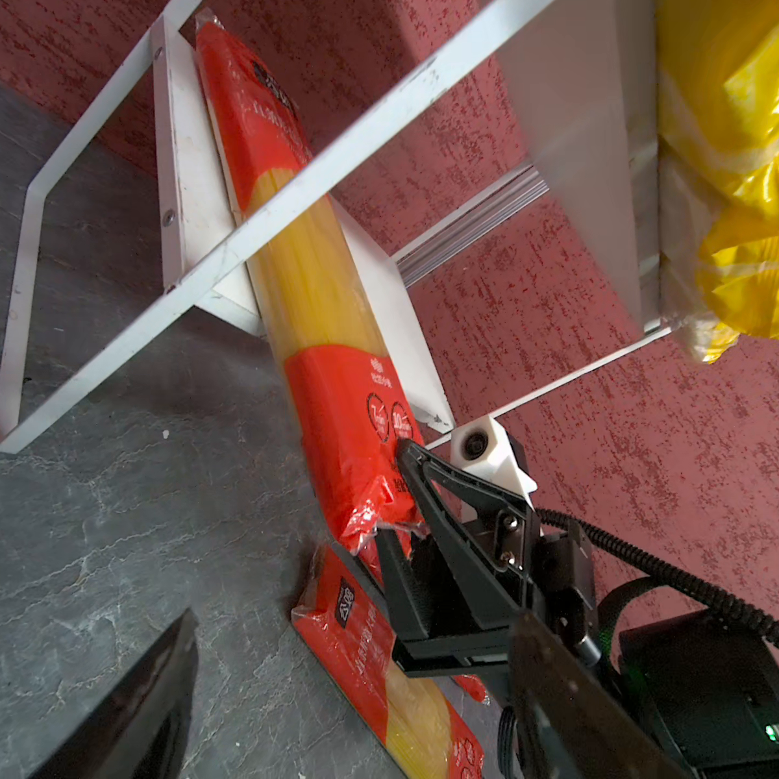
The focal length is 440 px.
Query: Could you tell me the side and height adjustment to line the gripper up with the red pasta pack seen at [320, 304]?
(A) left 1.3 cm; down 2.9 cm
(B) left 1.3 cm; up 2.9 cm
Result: B
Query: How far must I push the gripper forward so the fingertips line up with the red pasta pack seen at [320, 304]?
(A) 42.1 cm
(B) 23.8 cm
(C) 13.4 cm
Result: C
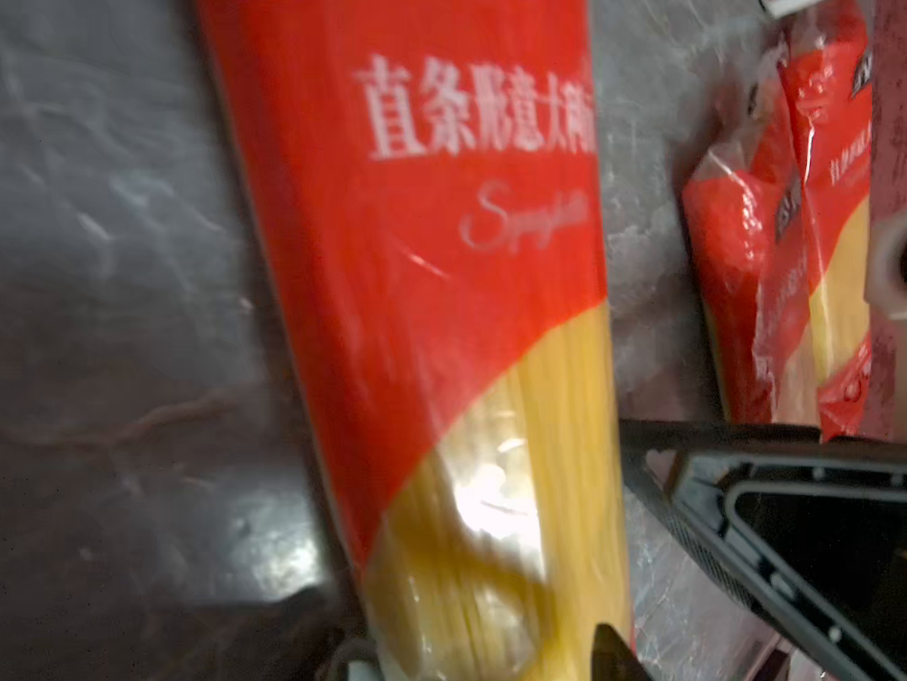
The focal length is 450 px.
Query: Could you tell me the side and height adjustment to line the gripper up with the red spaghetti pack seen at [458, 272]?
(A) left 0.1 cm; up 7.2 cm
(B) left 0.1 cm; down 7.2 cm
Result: A
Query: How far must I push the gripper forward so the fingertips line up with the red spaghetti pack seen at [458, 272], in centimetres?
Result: 1.0 cm.
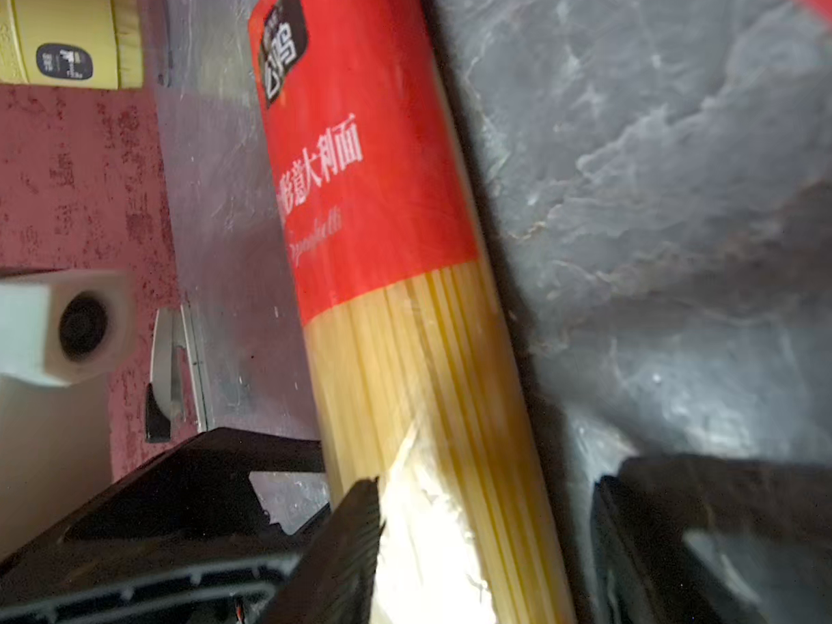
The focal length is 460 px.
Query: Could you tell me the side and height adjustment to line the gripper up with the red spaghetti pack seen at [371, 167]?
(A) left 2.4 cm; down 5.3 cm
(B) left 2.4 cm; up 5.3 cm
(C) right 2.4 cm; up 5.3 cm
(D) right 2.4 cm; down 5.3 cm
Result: B
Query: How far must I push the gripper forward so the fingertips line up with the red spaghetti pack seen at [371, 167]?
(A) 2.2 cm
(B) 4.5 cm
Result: B
